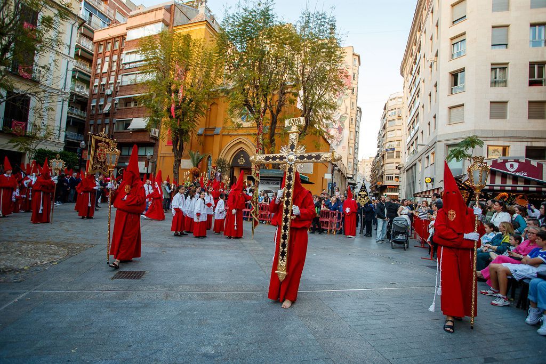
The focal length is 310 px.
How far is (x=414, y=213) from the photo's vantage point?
1630cm

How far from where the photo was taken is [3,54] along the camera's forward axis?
7.21 meters

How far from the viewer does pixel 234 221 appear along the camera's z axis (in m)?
11.9

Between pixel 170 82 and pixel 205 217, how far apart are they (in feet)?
61.4

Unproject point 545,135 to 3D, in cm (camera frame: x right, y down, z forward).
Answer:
(1963, -334, 2216)

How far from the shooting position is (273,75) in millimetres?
21141

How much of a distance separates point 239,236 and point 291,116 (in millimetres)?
14137

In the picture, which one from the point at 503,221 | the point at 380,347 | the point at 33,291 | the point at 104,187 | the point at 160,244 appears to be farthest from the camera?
the point at 104,187

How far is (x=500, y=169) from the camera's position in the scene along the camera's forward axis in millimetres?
15969

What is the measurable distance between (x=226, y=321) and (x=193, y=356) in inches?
36.8

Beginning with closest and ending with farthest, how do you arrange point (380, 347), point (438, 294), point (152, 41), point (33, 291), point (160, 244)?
point (380, 347) < point (33, 291) < point (438, 294) < point (160, 244) < point (152, 41)

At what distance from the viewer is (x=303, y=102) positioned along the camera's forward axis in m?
21.8

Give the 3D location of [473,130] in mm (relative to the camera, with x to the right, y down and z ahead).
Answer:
(15215, -3879, 23328)

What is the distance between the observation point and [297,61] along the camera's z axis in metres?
21.4

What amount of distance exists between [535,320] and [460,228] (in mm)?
1939

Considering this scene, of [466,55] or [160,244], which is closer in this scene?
[160,244]

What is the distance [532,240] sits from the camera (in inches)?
229

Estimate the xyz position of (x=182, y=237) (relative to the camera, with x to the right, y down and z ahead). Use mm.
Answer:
(-3256, 2005, 11023)

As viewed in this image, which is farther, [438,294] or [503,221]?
[503,221]

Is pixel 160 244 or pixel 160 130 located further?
pixel 160 130

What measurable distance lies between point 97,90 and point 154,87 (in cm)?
1859

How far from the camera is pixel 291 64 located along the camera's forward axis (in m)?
20.8

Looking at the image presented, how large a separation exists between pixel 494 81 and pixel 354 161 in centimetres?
5672
